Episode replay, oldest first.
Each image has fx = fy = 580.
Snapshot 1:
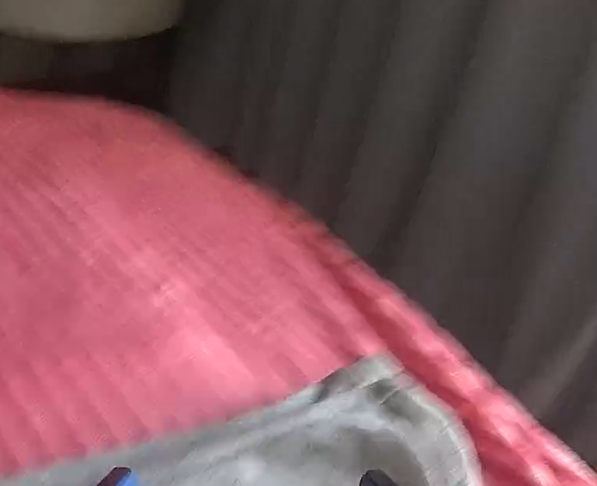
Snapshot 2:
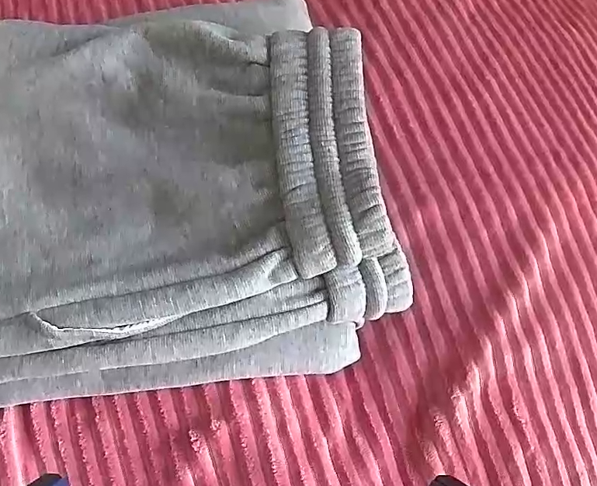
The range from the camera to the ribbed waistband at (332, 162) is 299mm.
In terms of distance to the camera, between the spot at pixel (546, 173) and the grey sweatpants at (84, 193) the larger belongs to the spot at pixel (546, 173).
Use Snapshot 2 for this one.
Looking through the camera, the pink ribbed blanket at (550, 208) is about 379mm away.
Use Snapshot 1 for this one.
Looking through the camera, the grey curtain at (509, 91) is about 822mm away.
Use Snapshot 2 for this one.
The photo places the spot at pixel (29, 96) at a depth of 321mm.
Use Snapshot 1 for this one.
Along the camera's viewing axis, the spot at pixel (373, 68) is 1032mm out.
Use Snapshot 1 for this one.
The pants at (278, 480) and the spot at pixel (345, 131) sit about 980mm from each other.
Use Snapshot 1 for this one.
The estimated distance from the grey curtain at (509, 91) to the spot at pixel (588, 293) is 319mm.
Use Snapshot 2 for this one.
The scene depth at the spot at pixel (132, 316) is 275mm.
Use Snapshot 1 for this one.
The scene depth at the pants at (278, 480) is 188mm.
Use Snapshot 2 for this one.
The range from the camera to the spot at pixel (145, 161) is 317mm.
